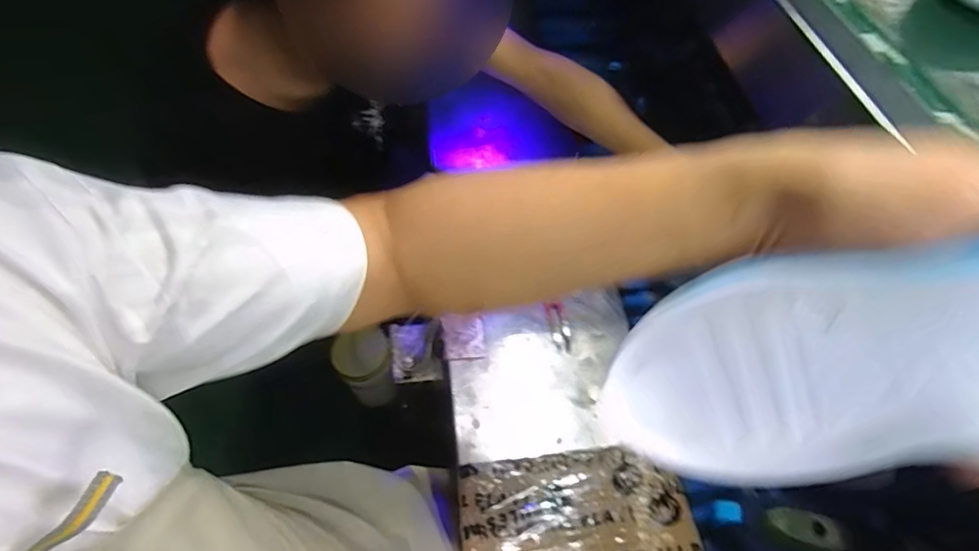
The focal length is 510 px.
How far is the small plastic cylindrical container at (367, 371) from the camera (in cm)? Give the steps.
Endpoints: (356, 331), (374, 406)
Physical span ≈ 10.8 cm
Span in the image = √((374 - 356)² + (406 - 331)²) = 77 px
Distance = focal length × physical span / span in the image = 510 × 10.8 / 77 = 71.5 cm
